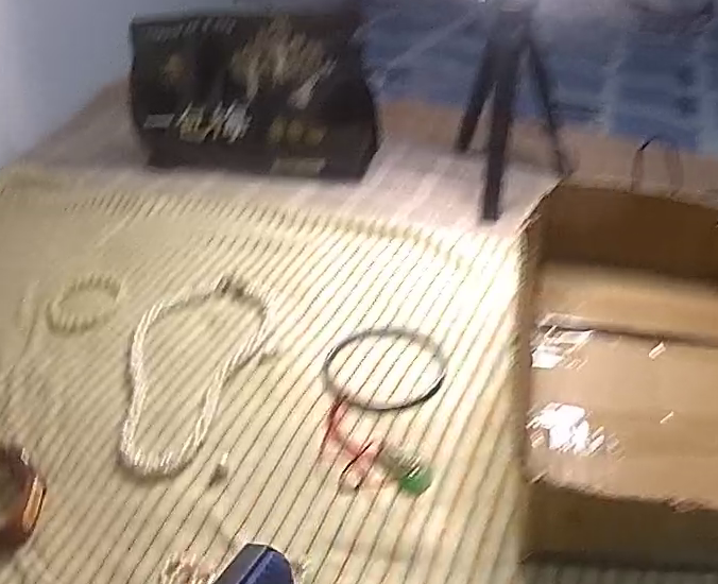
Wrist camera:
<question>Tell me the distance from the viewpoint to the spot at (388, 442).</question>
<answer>13.1 in</answer>
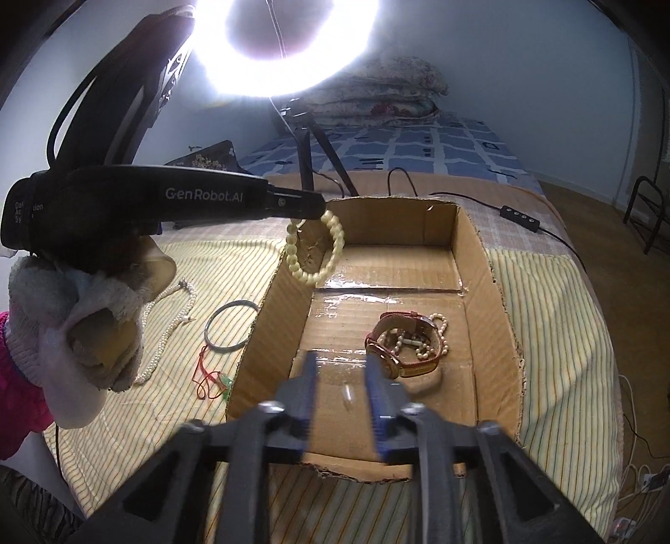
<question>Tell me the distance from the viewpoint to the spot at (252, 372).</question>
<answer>6.5 in</answer>
